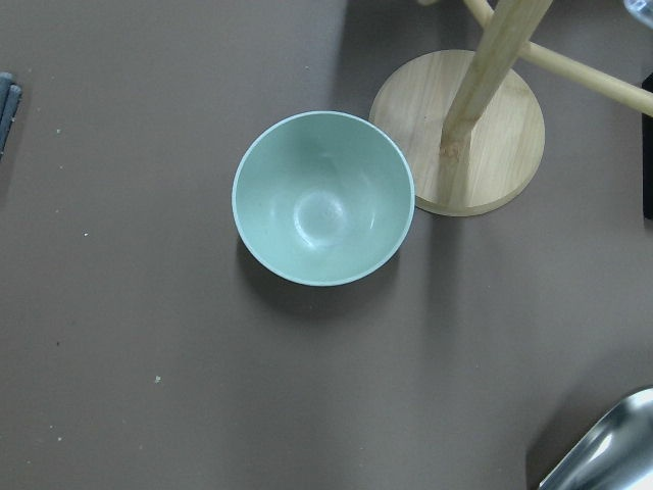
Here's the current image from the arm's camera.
Question: Give the depth of point (506, 444) relative to the camera.
Answer: 0.359 m from the camera.

Question: how far point (65, 34) from point (216, 262)
Answer: I get 0.268 m.

Question: Give the depth of point (215, 287) relative to the camera.
Answer: About 0.390 m.

Question: Please compare point (65, 34) and point (288, 408) and say which is nearer to the camera.
Answer: Point (288, 408) is nearer the lens.

